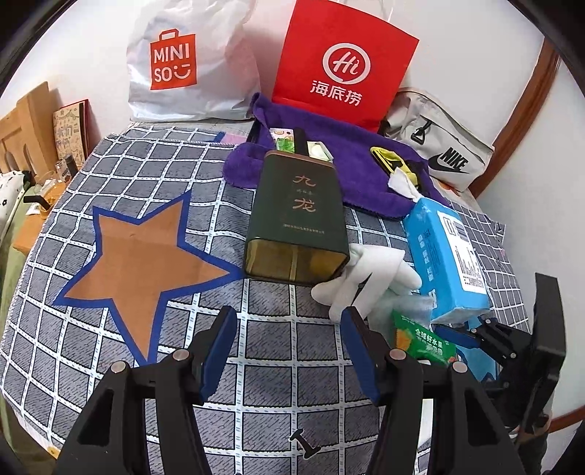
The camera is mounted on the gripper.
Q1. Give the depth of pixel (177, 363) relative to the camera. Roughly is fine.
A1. That's 68 mm.

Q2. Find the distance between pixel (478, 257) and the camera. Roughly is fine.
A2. About 318 mm from the camera.

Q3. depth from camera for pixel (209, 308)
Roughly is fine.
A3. 177 mm, roughly.

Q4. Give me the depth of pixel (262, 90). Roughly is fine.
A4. Roughly 357 mm.

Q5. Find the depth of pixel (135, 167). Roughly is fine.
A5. Depth: 241 mm.

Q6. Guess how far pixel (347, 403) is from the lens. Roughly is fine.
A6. Roughly 157 mm.

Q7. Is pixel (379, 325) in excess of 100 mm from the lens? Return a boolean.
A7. true

